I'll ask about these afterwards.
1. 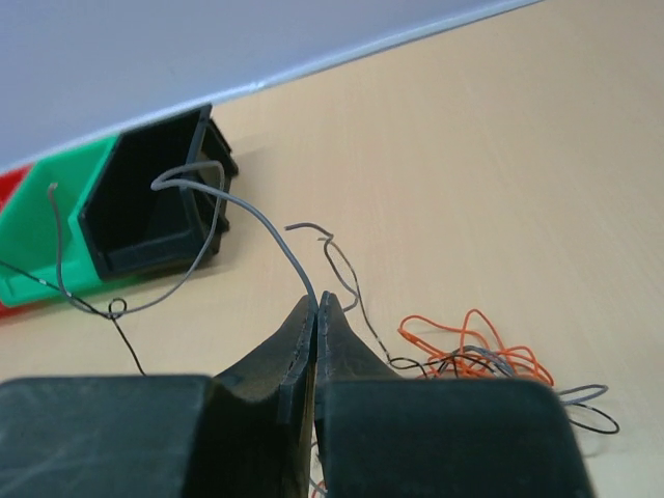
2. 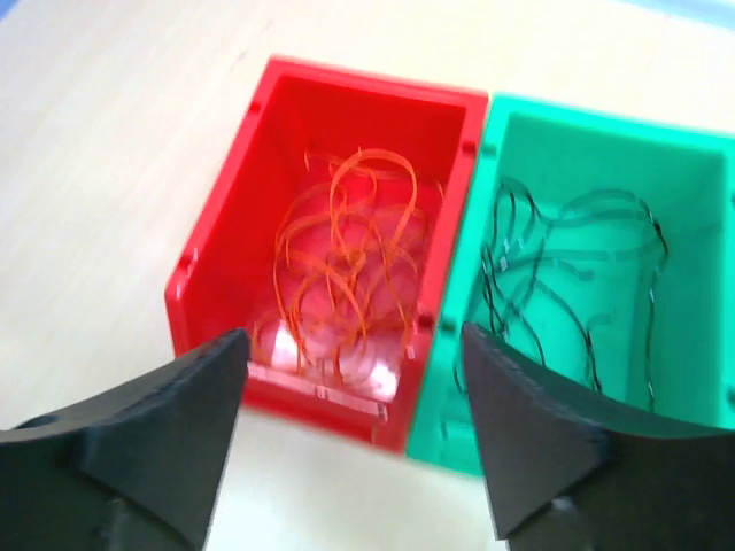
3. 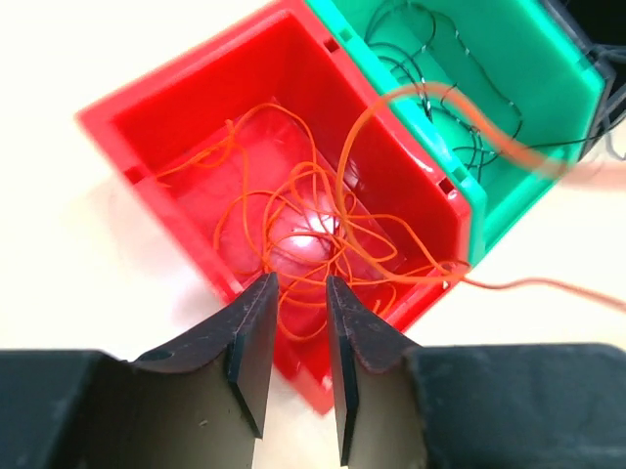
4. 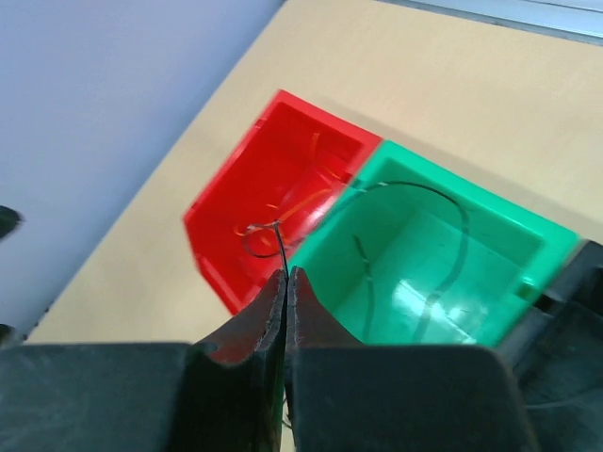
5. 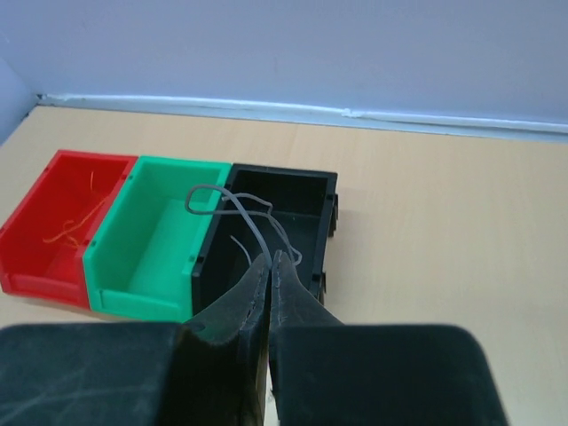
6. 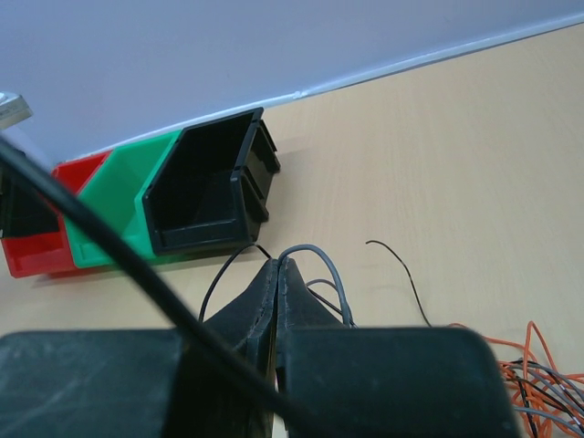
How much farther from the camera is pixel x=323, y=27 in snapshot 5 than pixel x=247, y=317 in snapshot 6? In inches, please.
14.1

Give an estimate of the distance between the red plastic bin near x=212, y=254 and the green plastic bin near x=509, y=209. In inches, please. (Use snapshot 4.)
9.6

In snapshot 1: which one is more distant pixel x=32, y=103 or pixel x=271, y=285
pixel x=32, y=103

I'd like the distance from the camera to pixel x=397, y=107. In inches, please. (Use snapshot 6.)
19.0

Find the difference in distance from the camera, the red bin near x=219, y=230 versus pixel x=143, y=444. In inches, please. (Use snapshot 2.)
5.7

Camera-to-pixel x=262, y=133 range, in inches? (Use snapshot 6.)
16.9

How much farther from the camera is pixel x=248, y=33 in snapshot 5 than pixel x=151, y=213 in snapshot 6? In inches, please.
3.4

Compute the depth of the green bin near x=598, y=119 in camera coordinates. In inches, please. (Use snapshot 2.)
9.0

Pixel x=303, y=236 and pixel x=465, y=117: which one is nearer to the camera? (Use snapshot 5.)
pixel x=303, y=236

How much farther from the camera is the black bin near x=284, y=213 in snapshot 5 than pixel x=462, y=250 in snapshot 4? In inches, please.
7.2

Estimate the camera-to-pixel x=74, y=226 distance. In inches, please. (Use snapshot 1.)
15.3

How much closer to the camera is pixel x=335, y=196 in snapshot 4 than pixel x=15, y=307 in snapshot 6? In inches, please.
9.2

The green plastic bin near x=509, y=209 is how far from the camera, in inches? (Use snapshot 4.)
7.2

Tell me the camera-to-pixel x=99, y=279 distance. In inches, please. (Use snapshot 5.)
14.4

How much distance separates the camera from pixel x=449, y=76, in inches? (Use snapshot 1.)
18.6

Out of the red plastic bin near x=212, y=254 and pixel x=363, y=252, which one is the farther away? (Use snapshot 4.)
red plastic bin near x=212, y=254

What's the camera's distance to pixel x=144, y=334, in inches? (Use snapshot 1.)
14.7

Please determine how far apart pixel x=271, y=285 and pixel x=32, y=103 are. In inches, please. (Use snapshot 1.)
23.1

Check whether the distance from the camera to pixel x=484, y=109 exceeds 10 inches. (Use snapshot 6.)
yes

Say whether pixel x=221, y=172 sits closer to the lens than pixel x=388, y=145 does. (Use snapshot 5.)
yes

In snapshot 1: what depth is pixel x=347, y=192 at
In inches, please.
15.9

